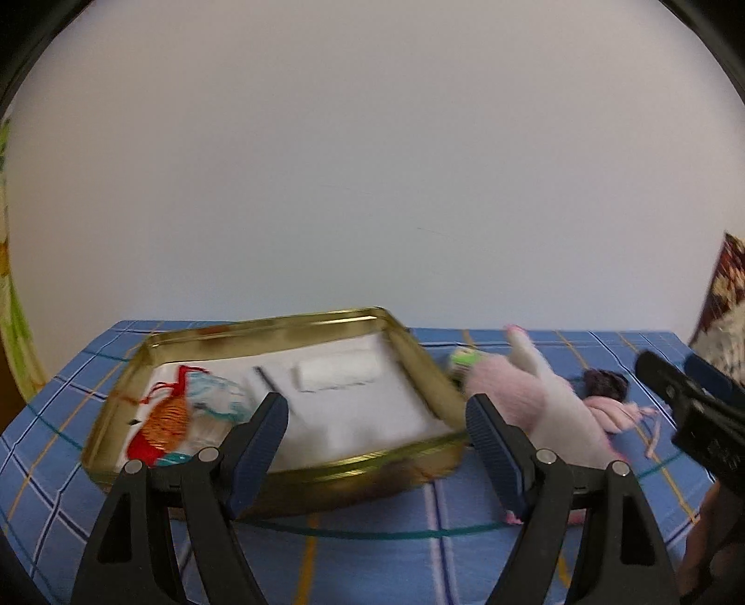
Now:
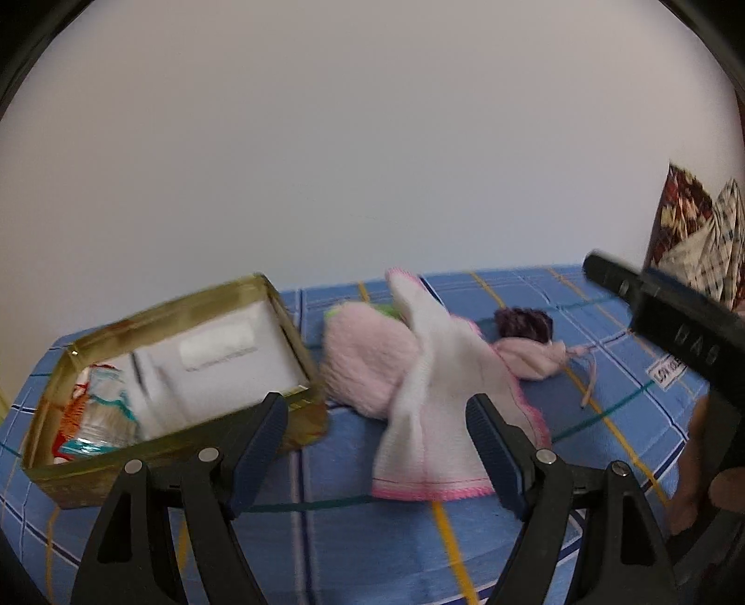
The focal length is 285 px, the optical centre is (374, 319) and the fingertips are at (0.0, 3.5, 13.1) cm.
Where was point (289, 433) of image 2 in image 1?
[424, 467]
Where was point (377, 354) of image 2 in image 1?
[519, 403]
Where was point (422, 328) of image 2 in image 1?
[544, 382]
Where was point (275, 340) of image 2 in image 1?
[396, 375]
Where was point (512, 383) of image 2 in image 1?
[601, 434]
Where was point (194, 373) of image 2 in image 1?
[309, 396]
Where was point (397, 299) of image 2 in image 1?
[520, 353]
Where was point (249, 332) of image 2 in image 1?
[375, 365]
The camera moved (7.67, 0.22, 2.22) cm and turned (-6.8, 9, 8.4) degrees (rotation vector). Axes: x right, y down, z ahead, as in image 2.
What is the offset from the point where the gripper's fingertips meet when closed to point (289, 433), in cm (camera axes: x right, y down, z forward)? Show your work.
In image 1: (424, 467)
Lens distortion: too large to triangulate
Depth ≈ 15.8 cm
Right of the camera ≈ -5.2 cm
Down from the camera ≈ 7.0 cm
Offset = (right, down, depth) − fingertips = (-5.2, 7.0, 15.8) − (0.0, 3.5, 13.1) = (-5.2, 3.5, 2.7) cm
Between the fingers? no
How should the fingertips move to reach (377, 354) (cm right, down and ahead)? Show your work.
In image 1: (519, 403)
Lens distortion: too large to triangulate
Depth ≈ 18.0 cm
Right of the camera = (x − centre x) × depth ÷ focal length = (377 − 374) × 18.0 ÷ 285 = 0.2 cm
Down from the camera = (y − centre y) × depth ÷ focal length = (354 − 319) × 18.0 ÷ 285 = 2.2 cm
Offset = (right, down, depth) − fingertips = (0.2, 2.2, 18.0) − (0.0, 3.5, 13.1) = (0.2, -1.3, 4.9) cm
Between the fingers? no
